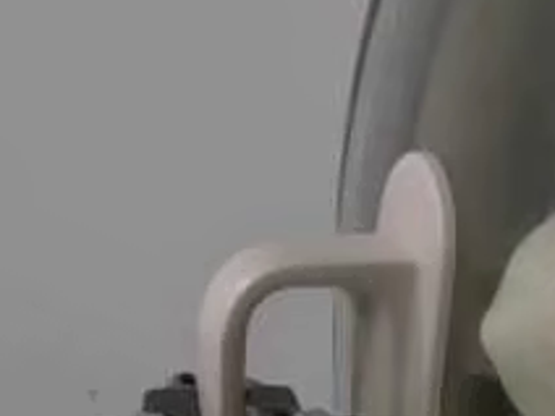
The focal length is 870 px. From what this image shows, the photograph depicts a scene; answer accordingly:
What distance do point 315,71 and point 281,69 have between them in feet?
0.07

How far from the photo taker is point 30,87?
0.48m

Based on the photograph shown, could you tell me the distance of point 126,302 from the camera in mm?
493

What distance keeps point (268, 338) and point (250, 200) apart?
0.08 meters

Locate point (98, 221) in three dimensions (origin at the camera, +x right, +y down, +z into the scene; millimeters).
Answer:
(-104, 7, 487)

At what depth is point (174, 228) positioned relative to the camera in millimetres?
497

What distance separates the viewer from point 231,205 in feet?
1.65

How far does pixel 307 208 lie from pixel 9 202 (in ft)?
0.57

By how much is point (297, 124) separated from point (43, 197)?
0.502 ft

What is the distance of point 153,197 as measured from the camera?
0.49m

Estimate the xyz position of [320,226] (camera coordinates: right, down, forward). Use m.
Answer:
(0.024, 0.011, 0.516)

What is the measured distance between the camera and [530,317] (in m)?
0.26

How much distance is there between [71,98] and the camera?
1.579 feet

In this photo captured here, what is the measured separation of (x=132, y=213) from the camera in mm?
491

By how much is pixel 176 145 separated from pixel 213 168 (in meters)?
0.03

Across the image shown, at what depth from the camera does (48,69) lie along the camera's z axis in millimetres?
478

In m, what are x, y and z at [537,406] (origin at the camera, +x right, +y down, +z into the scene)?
(0.075, 0.058, 0.266)
